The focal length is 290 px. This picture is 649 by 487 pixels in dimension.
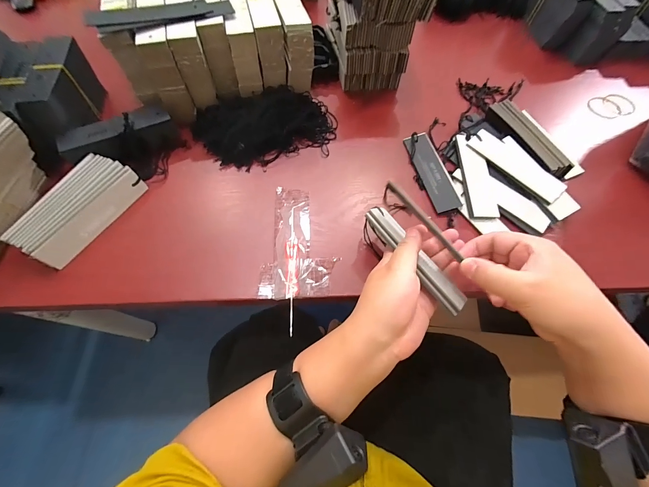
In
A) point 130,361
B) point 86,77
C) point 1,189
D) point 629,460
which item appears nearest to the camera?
point 629,460

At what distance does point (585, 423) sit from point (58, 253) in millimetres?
485

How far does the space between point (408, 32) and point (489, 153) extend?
0.636 feet

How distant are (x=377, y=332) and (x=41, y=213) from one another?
35.6 cm

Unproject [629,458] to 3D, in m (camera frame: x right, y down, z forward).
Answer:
(0.204, 0.144, 0.191)

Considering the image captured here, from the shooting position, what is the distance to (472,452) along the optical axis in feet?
1.179

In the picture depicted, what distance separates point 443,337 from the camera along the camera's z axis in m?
0.423

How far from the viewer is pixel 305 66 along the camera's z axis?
1.277 feet

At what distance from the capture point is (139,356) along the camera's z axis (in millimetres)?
1008

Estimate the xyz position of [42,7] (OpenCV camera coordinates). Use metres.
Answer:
(-0.556, -0.465, 0.563)

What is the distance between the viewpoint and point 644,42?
536 millimetres

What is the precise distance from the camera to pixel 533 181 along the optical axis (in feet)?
1.189

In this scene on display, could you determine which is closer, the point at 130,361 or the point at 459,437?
the point at 459,437

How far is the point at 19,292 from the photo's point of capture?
29.4 cm

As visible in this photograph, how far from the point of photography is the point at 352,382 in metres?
0.233

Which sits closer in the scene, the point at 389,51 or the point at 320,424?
the point at 320,424

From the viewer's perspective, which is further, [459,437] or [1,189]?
[459,437]

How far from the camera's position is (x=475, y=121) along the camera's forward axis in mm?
418

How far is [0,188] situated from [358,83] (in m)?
0.468

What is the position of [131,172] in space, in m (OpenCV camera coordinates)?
(-0.228, -0.085, 0.339)

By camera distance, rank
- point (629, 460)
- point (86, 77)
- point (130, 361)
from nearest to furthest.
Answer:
1. point (629, 460)
2. point (86, 77)
3. point (130, 361)

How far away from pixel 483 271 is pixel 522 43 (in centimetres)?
60.3

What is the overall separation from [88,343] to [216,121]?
102.2 centimetres
